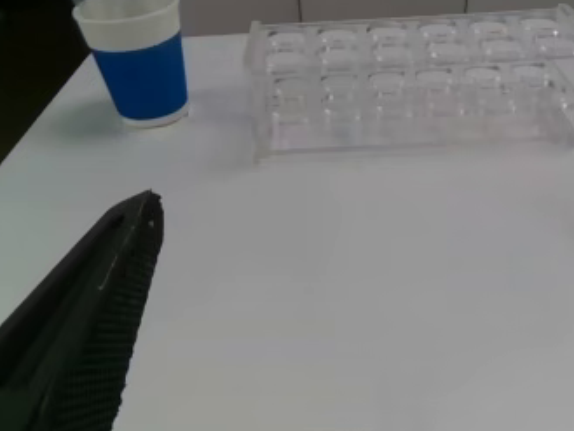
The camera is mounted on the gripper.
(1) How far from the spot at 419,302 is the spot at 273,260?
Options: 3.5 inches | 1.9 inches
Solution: 3.5 inches
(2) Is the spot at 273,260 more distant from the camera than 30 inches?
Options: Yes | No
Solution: No
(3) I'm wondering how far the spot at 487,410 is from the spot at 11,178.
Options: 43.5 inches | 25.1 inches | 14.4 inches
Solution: 14.4 inches
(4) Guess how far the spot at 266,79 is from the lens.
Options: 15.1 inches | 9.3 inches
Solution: 15.1 inches
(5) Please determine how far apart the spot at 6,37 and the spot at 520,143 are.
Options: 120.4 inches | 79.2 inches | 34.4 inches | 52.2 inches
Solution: 120.4 inches
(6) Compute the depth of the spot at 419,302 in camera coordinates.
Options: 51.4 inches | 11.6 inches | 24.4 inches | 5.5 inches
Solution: 11.6 inches
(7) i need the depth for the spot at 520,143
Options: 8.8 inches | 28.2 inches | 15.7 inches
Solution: 15.7 inches
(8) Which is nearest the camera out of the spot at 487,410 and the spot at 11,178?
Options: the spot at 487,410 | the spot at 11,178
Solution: the spot at 487,410
